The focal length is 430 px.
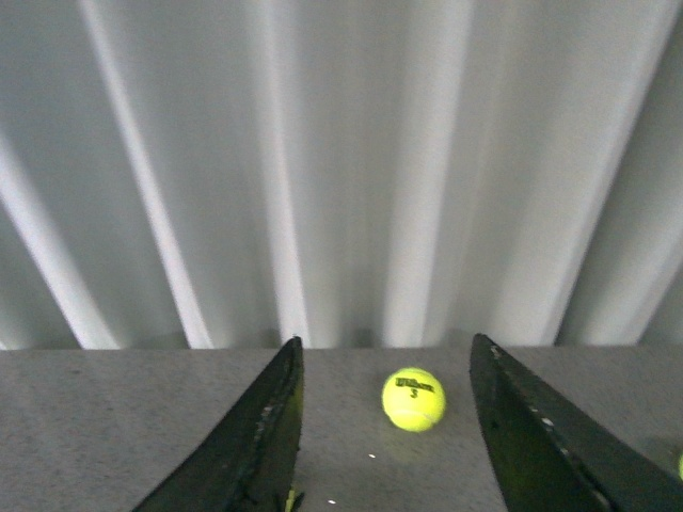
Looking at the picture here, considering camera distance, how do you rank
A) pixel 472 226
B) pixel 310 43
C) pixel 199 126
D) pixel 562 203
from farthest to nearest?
pixel 472 226, pixel 562 203, pixel 199 126, pixel 310 43

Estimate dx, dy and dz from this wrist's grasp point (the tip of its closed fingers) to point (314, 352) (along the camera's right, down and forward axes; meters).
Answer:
(-0.047, 0.108, 0.508)

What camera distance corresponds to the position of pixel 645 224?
0.488m

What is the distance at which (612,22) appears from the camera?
14.76 inches

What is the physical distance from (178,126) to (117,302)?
278 millimetres

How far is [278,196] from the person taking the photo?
0.465 m

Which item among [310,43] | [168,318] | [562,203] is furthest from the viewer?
[168,318]

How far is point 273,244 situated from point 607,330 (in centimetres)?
46.9

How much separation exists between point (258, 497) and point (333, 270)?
0.465 metres

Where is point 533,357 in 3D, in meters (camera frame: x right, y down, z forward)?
(0.275, 0.137, 0.606)

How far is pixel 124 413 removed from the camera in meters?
0.513

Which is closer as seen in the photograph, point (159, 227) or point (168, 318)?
point (159, 227)

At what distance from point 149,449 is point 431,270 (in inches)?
15.06

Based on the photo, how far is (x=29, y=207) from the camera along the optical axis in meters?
0.471

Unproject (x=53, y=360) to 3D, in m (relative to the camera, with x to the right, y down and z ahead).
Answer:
(-0.396, 0.135, 0.582)

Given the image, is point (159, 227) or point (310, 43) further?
point (159, 227)

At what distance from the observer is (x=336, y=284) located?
0.549 metres

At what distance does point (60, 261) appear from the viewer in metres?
0.514

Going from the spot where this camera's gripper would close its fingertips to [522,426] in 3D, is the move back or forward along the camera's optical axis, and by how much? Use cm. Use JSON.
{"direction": "back", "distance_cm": 2.5}

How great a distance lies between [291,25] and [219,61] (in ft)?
0.283

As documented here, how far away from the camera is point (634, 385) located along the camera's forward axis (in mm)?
567

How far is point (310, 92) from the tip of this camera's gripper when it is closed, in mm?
357

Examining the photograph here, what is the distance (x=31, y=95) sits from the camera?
1.365ft

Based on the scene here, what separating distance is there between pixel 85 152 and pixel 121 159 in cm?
4.1

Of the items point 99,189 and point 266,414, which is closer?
point 266,414

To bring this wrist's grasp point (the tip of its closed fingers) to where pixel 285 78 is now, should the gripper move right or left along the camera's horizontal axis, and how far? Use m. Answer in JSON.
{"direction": "left", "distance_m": 0.060}

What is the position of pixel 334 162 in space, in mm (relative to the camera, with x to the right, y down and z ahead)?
(-7, -107, 456)
